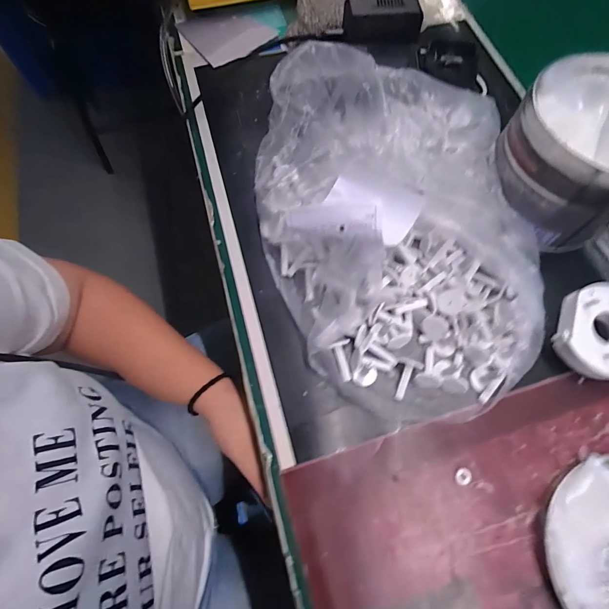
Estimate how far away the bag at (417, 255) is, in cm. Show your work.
Opposite edges: (330, 42), (443, 418)
True size ≈ 33.4 cm
Size in the image = √((443 − 330)² + (418 − 42)²) = 393 px
Focal length ≈ 360 px
Distance from the camera = focal length × true size ÷ size in the image = 360 × 33.4 ÷ 393 = 30.6 cm
